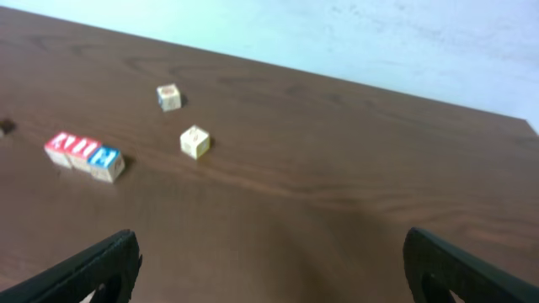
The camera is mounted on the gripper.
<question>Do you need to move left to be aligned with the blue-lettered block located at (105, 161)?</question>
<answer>yes</answer>
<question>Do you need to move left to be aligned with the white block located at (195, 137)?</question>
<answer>yes</answer>
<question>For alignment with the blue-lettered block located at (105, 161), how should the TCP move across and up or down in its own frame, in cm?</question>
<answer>left by 20.3 cm / down by 8.2 cm</answer>
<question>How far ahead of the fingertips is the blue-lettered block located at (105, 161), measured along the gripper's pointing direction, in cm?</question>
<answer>23.0 cm</answer>
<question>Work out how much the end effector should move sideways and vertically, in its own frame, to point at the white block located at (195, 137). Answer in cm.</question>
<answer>left by 10.3 cm / down by 7.4 cm</answer>
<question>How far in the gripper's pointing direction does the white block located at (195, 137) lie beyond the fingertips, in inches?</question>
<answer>11.4 in</answer>
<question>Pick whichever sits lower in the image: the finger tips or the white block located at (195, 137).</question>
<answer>the finger tips</answer>
